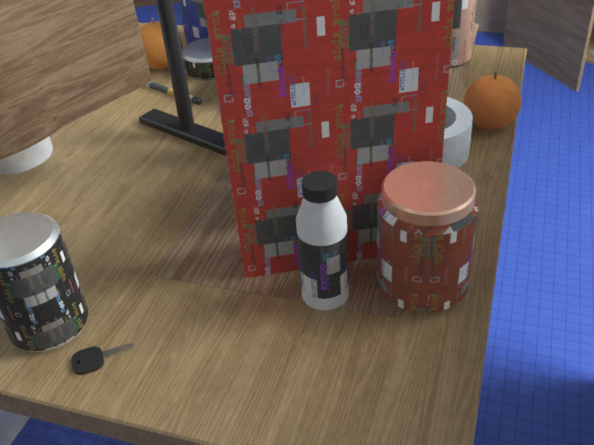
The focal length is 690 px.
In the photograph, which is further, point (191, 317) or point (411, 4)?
point (191, 317)

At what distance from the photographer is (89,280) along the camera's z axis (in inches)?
27.64

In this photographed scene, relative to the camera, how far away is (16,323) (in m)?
0.602

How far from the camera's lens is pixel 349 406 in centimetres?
56.0

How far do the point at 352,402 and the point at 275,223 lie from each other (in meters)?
0.183

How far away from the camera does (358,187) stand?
643 millimetres

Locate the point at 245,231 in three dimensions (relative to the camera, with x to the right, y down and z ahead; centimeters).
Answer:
(-4.9, 0.9, 65.2)

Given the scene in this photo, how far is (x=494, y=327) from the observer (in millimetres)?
1590

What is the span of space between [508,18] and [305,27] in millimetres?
2374

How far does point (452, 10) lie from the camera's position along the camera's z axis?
21.76 inches

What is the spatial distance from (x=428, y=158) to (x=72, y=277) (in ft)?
1.119

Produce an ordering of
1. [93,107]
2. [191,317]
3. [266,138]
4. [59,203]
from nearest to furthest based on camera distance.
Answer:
[266,138]
[191,317]
[93,107]
[59,203]

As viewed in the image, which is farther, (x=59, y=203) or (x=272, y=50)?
(x=59, y=203)

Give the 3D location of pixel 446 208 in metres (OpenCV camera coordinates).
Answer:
(0.123, -0.011, 0.567)

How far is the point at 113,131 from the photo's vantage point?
94.1 centimetres

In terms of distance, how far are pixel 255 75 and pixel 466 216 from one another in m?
0.211

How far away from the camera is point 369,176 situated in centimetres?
63.7

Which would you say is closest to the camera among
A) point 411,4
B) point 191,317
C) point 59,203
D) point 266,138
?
point 411,4

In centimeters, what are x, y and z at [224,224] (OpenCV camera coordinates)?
(-8.0, 0.2, 76.1)

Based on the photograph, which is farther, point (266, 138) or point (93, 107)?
point (93, 107)

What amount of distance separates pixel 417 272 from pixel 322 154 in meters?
0.133

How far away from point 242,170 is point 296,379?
187 millimetres

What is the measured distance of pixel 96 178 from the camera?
2.794 feet
